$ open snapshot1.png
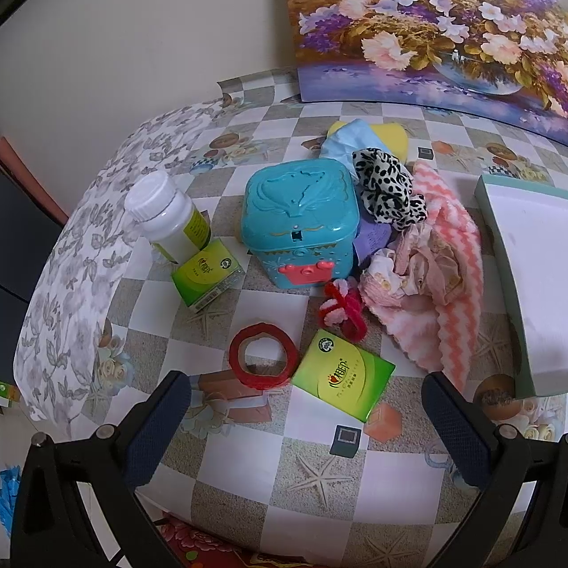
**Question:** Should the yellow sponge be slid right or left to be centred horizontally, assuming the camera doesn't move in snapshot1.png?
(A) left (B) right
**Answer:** A

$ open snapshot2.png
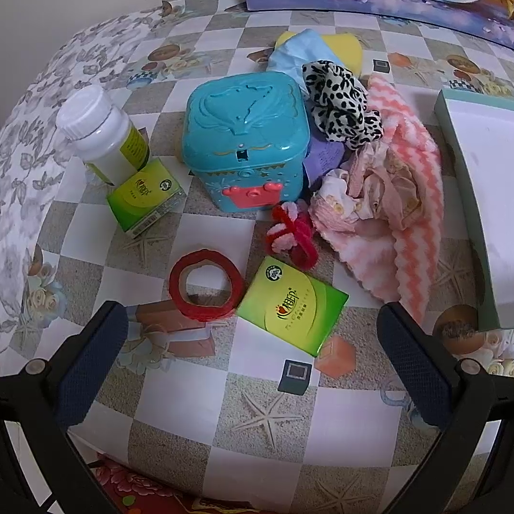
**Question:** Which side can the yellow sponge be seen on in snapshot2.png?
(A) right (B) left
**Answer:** A

